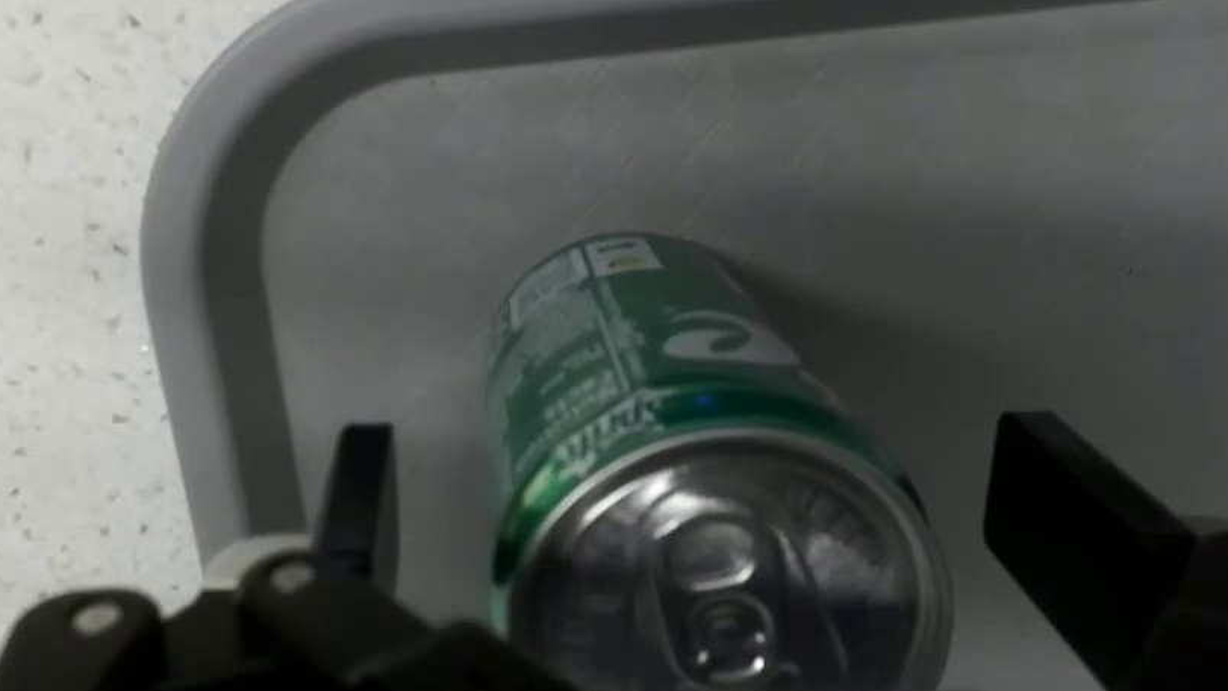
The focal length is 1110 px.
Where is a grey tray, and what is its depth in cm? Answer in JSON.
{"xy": [1044, 128], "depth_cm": 22.1}
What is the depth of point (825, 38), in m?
0.214
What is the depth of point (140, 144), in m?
0.219
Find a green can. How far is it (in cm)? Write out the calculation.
Position in the image: (721, 575)
Opposite edges: (503, 490), (885, 449)
Apparent span = sqrt((885 - 503)^2 + (490 - 449)^2) = 384 px
True span ≈ 4.7 cm
Distance = focal length * true span / apparent span = 1110 * 4.7 / 384 = 13.6 cm
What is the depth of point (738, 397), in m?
0.133
